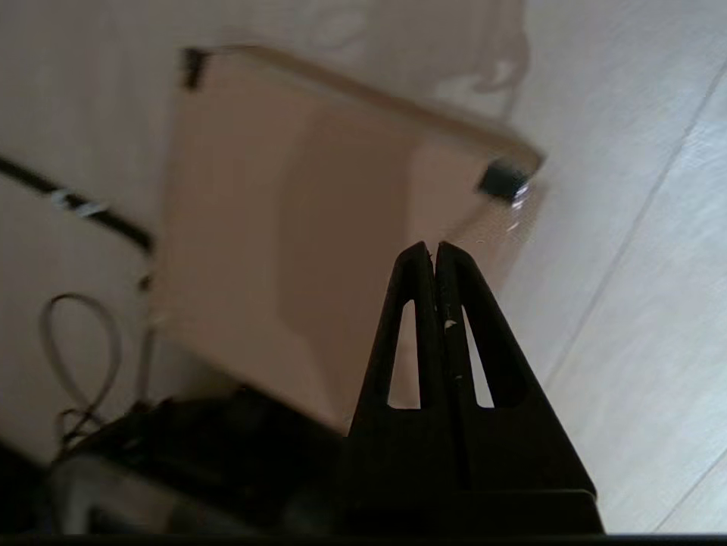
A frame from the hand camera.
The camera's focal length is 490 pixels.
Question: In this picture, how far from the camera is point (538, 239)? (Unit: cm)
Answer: 49.2 centimetres.

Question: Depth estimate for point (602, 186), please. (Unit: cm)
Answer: 44.9 centimetres.

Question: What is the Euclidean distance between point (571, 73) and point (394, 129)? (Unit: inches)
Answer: 7.0 inches.

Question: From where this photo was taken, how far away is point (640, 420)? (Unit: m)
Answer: 0.518 metres.

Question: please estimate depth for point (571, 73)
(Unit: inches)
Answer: 16.8 inches.

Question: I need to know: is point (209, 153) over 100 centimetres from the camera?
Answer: No.

